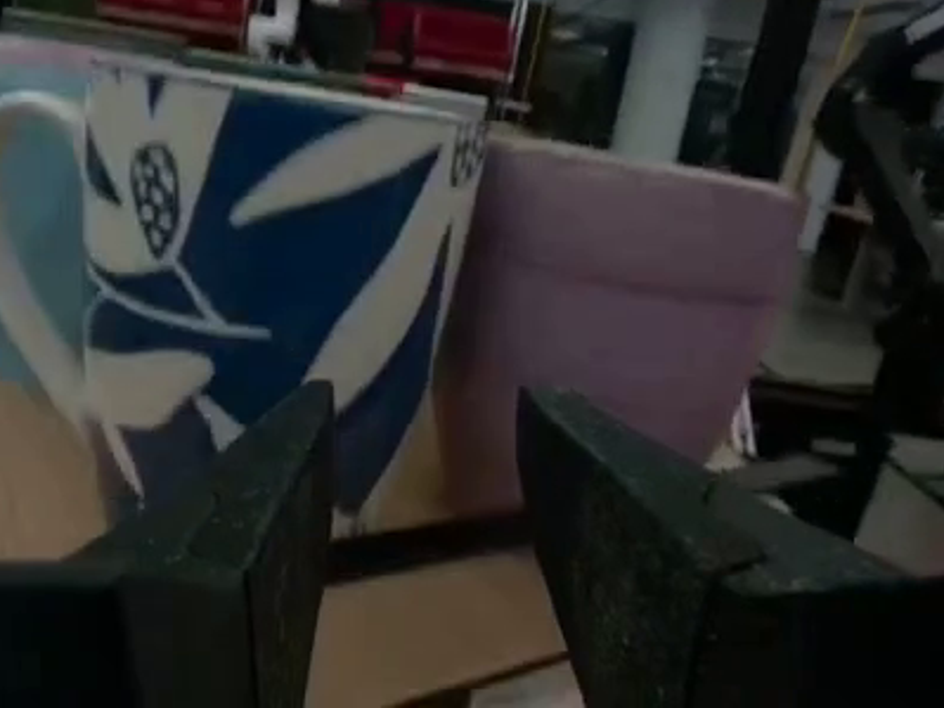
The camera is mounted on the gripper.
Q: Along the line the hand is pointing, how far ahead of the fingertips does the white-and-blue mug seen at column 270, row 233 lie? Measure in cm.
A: 3.2 centimeters
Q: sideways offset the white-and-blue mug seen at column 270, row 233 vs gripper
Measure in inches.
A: left by 1.1 inches
